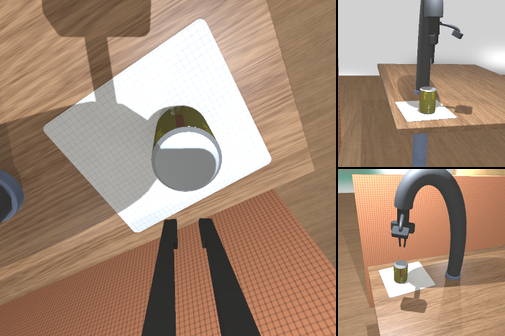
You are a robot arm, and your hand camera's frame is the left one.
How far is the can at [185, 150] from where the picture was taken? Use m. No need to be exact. Roughly 0.24 m from the viewpoint.
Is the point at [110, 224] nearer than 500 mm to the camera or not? yes
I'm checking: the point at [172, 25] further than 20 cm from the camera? yes
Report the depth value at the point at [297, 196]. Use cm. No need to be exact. Around 134 cm.
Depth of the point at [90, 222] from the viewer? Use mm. Roughly 422 mm.
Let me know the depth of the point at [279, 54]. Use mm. Roughly 307 mm.
